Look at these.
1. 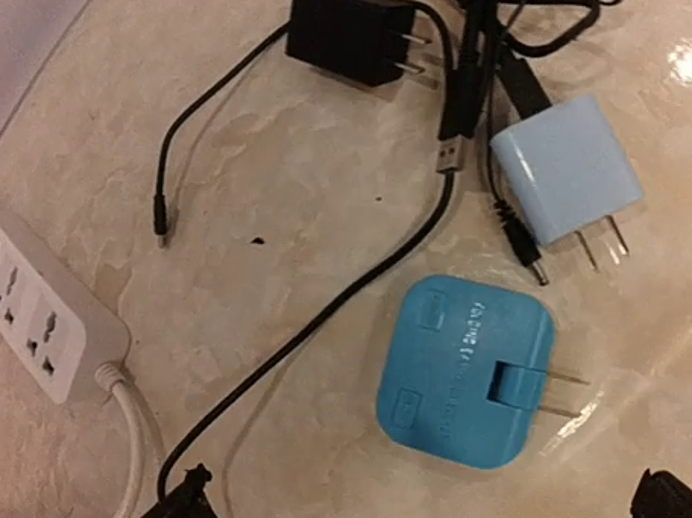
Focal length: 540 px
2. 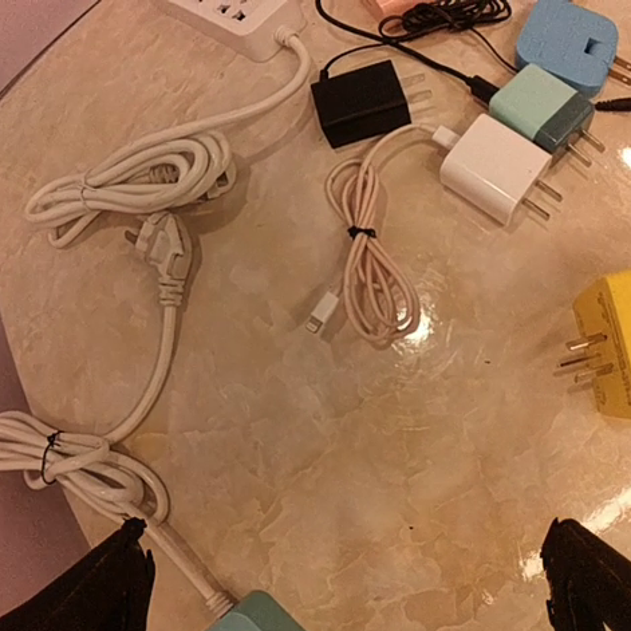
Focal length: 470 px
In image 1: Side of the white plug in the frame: left.
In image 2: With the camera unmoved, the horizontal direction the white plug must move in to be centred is left.
